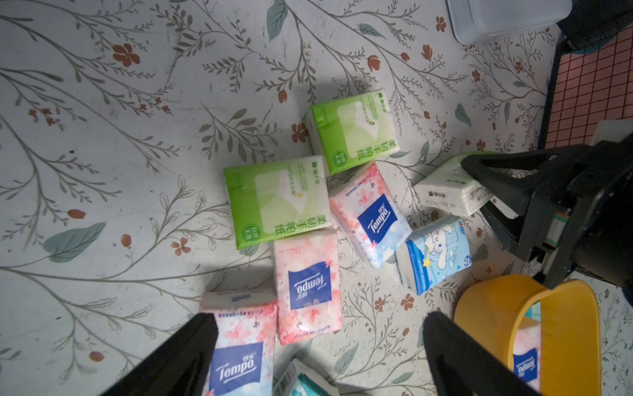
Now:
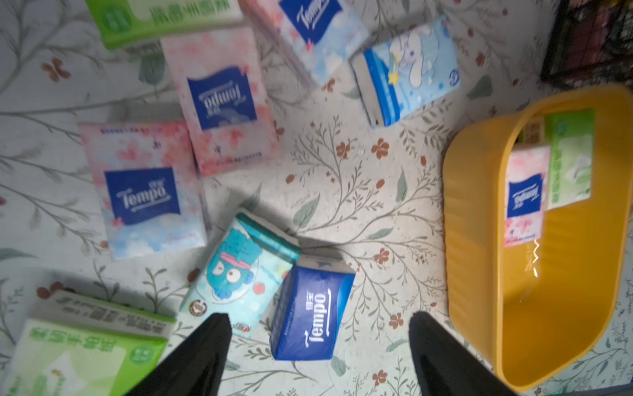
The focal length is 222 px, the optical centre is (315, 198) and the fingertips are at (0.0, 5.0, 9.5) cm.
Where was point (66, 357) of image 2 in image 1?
out of view
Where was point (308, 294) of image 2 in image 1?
out of view
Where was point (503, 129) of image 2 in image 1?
[508, 313]
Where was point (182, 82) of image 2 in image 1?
[283, 273]
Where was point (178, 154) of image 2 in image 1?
[269, 330]
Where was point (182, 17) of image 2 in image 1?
[295, 229]
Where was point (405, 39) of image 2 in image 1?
[435, 235]
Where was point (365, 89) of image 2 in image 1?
[401, 260]
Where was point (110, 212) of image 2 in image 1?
[207, 384]
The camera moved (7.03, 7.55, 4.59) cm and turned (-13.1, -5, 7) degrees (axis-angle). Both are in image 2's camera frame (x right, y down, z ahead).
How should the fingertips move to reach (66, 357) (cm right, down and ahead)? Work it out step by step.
In image 1: out of view, so can't triangulate
Estimated depth ≈ 12.8 cm
Right of the camera ≈ -14.4 cm
Down from the camera ≈ 8.6 cm
Offset = (right, down, depth) - fingertips = (-14.4, 8.6, 12.8) - (0.0, 5.0, 9.5) = (-14.4, 3.6, 3.3) cm
Is that point where the fingertips would close? no
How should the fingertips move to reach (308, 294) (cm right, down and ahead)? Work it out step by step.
In image 1: out of view, so can't triangulate
Estimated depth ≈ 16.3 cm
Right of the camera ≈ -0.6 cm
Down from the camera ≈ 6.6 cm
Offset = (right, down, depth) - fingertips = (-0.6, 6.6, 16.3) - (0.0, 5.0, 9.5) = (-0.6, 1.6, 6.8) cm
Is that point where the fingertips would close? no
